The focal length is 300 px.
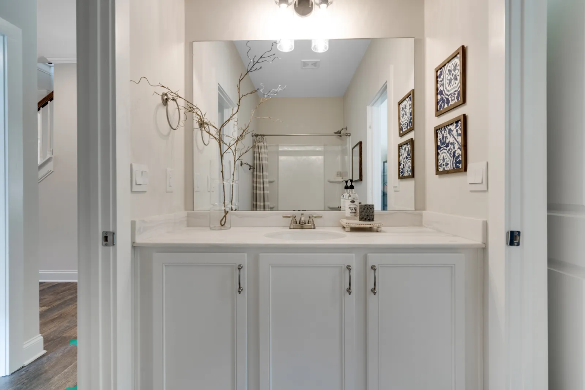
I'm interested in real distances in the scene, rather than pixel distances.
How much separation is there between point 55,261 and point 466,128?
4.27 m

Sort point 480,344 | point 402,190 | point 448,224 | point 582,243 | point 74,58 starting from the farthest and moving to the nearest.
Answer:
point 74,58 → point 402,190 → point 448,224 → point 480,344 → point 582,243

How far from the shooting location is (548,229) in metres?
1.17

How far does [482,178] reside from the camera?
48.9 inches

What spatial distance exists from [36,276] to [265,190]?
4.99 ft

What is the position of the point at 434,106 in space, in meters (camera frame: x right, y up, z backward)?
(0.79, 0.50, -1.69)

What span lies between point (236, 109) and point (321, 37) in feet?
2.28

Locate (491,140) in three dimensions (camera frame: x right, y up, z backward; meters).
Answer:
(0.76, 0.21, -1.16)

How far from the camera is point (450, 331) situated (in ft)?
4.12

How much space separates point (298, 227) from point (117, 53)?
3.90ft

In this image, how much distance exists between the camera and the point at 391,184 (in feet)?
6.21

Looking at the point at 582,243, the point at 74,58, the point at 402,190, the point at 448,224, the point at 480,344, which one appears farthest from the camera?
the point at 74,58

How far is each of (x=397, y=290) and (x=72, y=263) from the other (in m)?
3.75

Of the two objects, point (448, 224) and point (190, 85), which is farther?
point (190, 85)

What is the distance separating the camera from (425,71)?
6.04 ft

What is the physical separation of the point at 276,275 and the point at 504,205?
0.91 m

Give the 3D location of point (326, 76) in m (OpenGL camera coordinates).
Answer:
(0.21, 0.75, -1.92)

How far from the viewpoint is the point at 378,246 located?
4.19 feet

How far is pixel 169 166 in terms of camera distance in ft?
5.52

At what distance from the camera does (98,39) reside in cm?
115

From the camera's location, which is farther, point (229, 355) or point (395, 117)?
point (395, 117)

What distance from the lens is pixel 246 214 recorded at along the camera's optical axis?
74.8 inches

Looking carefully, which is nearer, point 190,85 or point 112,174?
point 112,174
